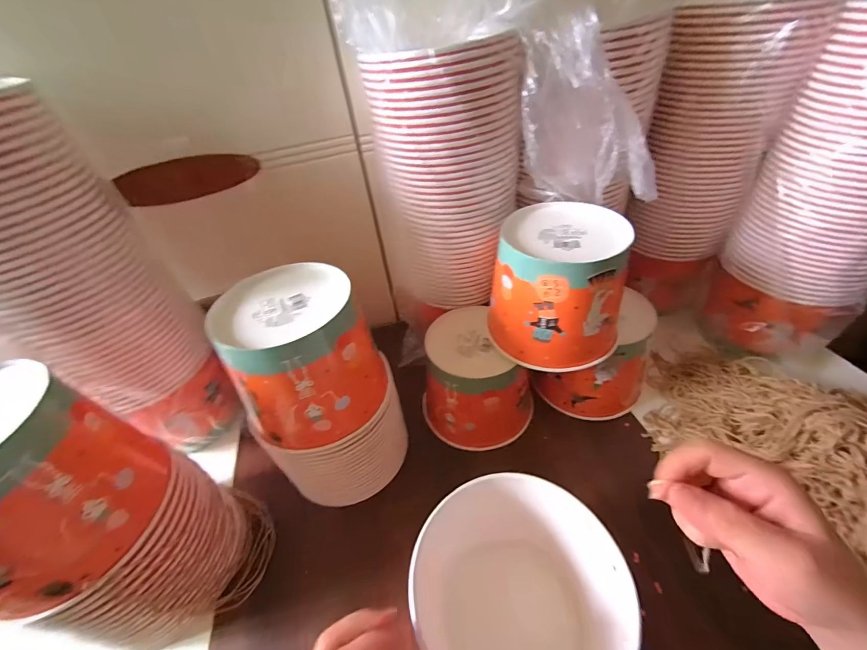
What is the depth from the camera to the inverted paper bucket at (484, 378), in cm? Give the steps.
Opposite edges: (477, 305), (477, 451)
True size across the view: about 20.1 cm
Size in the image = 451 - 305 = 146 px
Focal length: about 360 px
Depth = focal length * true size / size in the image = 360 * 20.1 / 146 = 49.6 cm
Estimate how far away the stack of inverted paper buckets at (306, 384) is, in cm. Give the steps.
Opposite edges: (262, 271), (365, 500)
True size across the view: about 29.1 cm
Size in the image = sqrt((365 - 262)^2 + (500 - 271)^2) = 251 px
Depth = focal length * true size / size in the image = 360 * 29.1 / 251 = 41.7 cm
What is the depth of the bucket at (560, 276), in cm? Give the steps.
Opposite edges: (562, 201), (562, 372)
True size across the view: about 19.8 cm
Size in the image = 372 - 201 = 171 px
Depth = focal length * true size / size in the image = 360 * 19.8 / 171 = 41.7 cm
